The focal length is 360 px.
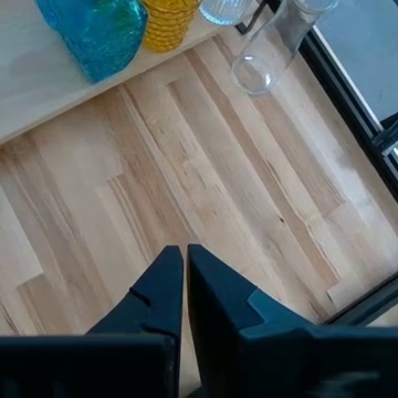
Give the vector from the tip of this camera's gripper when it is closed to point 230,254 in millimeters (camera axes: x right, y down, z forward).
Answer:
(39, 45, 306)

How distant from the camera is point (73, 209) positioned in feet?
1.249

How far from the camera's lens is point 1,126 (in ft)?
1.095

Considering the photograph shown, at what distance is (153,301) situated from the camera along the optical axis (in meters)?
0.069

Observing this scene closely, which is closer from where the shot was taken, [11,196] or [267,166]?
[11,196]

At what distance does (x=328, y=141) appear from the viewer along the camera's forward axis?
47.5 centimetres

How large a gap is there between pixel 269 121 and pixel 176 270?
1.317ft

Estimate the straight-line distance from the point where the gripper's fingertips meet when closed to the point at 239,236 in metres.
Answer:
0.318

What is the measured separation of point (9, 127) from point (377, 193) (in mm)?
437

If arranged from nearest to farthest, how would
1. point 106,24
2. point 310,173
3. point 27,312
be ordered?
point 106,24, point 27,312, point 310,173

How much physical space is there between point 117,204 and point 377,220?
31.7 centimetres

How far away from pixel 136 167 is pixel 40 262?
149 mm

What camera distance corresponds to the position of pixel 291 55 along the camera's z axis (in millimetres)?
413

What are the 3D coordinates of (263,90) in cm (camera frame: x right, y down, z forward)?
(7.9, -13.5, 46.3)

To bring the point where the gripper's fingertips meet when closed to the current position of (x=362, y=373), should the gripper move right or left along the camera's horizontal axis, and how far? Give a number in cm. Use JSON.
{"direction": "right", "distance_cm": 2.1}

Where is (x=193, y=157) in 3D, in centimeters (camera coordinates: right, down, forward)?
(-0.9, -4.9, 42.7)

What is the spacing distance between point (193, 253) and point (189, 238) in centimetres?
31.0

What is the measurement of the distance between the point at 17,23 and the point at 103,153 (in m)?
0.165

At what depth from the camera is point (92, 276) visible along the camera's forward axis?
37.3cm

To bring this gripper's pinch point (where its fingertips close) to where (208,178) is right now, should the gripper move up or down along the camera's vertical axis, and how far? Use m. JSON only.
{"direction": "up", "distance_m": 0.043}

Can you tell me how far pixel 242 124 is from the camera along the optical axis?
45.1 cm

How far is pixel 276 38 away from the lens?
0.393 meters

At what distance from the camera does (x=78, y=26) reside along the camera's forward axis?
0.897ft

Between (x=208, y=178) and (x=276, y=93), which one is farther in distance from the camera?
(x=276, y=93)

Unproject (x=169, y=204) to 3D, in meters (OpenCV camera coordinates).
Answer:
(-0.035, 0.006, 0.409)

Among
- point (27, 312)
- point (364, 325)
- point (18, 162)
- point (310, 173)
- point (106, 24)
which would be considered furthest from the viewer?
point (310, 173)

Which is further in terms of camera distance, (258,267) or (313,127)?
(313,127)
